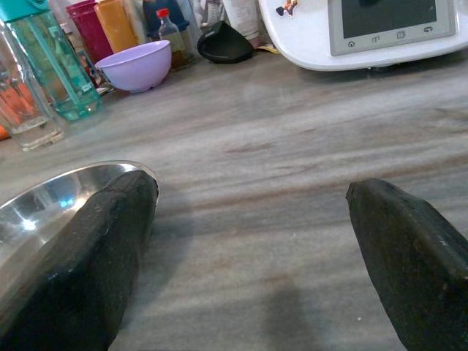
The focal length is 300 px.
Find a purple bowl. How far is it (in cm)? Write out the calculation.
Position in the image: (135, 69)
Opposite edges: (108, 79), (171, 58)
Size in the image = √((171 − 108)² + (79 − 58)²) = 66 px
True size ≈ 11.3 cm
Distance = focal length × true size / size in the image = 300 × 11.3 / 66 = 51.4 cm
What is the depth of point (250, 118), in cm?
31.6
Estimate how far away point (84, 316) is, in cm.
5.9
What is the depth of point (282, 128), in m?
0.28
